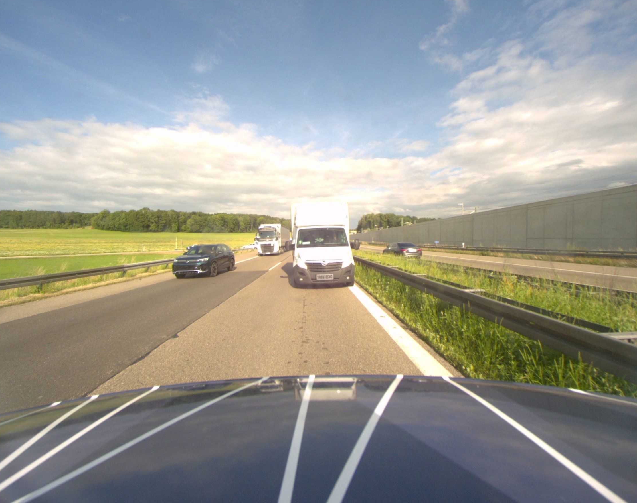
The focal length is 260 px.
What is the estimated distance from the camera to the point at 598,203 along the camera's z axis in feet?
75.6

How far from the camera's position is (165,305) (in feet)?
23.6

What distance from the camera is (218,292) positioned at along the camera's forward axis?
9033 millimetres

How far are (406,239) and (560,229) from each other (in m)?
42.4

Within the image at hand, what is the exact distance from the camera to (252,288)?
9.60 meters

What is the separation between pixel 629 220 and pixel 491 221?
15587 mm

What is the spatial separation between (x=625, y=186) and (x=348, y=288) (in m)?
27.1

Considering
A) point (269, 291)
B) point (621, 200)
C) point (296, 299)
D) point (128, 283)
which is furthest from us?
point (621, 200)

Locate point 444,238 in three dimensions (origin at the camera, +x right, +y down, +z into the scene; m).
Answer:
(23.64, -2.43, 49.24)

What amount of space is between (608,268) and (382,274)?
16576 mm

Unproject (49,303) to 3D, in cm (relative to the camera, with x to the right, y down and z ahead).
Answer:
(-853, 166, 808)

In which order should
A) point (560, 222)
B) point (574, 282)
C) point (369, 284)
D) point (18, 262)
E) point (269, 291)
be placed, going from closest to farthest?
point (369, 284) → point (269, 291) → point (574, 282) → point (560, 222) → point (18, 262)

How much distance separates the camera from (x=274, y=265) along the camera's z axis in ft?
61.1

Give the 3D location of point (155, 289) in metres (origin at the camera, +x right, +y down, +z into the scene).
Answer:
(-6.43, 1.49, 10.10)

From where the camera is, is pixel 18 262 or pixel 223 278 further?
pixel 18 262

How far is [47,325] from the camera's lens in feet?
18.8

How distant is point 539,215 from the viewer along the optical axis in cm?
2886

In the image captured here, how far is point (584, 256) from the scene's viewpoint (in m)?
18.6

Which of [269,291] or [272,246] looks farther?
[272,246]

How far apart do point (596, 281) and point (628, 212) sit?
1761 cm

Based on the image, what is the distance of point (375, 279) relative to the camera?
849 centimetres

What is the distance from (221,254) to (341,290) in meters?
7.36

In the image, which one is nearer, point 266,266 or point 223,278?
point 223,278
